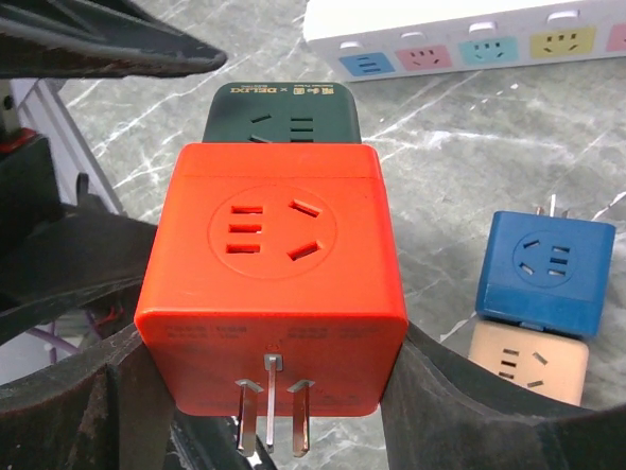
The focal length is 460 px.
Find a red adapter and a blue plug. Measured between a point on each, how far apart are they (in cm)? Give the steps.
Red adapter: at (271, 312), depth ≈ 9.7 cm
Blue plug: at (545, 264), depth ≈ 24.1 cm
Offset in the image plane ≈ 13.7 cm
Depth offset = 24.1 - 9.7 = 14.4 cm
Distance = √(offset in the image plane² + depth offset²) = √(13.7² + 14.4²) = 19.9 cm
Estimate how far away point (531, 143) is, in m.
0.309
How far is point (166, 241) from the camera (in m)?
0.108
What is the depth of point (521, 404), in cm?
6.9
